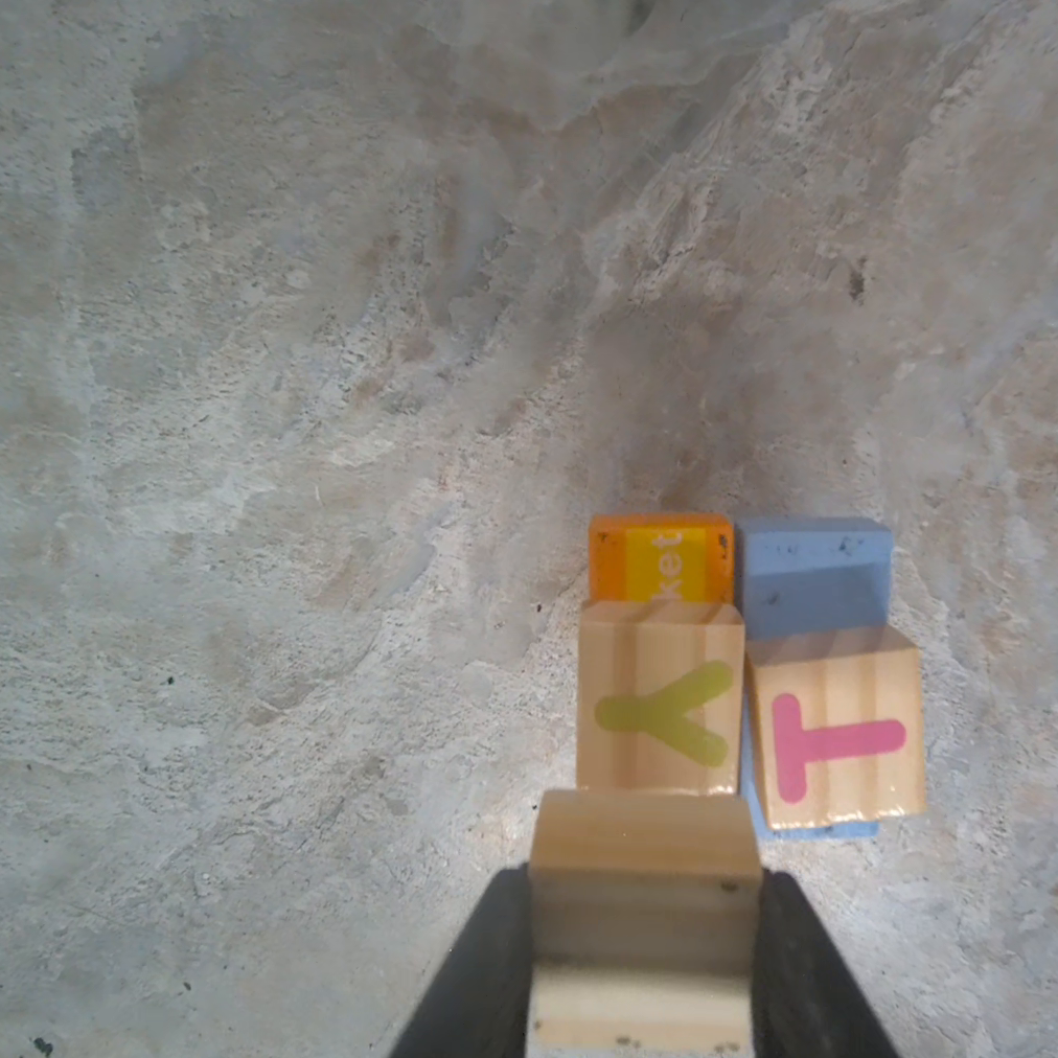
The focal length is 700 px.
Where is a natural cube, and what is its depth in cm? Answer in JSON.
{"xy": [661, 653], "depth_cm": 12.2}
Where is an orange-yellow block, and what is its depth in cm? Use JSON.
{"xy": [654, 557], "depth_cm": 13.5}
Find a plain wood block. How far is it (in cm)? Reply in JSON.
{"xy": [835, 684], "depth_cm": 12.4}
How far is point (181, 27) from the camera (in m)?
0.176
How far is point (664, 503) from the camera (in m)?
0.195
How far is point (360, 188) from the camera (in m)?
0.182
